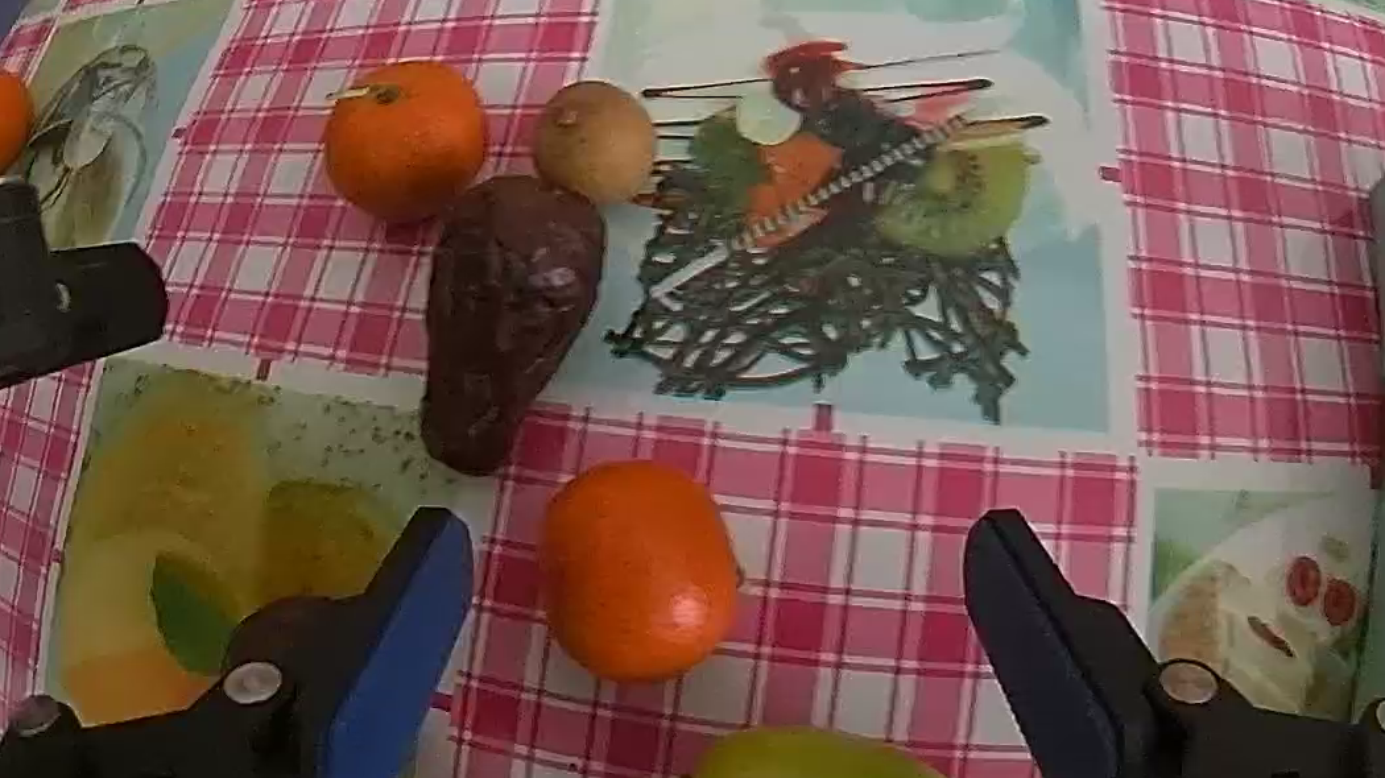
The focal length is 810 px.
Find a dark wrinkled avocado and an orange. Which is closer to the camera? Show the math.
Dark wrinkled avocado: at (520, 251), depth: about 13.4 cm
Orange: at (637, 571), depth: about 11.2 cm
Depths: 11.2 < 13.4
Closer: orange
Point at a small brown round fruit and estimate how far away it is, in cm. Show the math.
Position in the image: (594, 143)
Edges: (539, 116), (652, 164)
Size in pixels = sqrt((652 - 539)^2 + (164 - 116)^2) = 123 px
True size: about 2.5 cm
Depth = focal length * true size / size in pixels = 810 * 2.5 / 123 = 16.5 cm
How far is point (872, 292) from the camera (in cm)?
15.8
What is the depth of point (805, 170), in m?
0.169
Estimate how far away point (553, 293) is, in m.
0.136
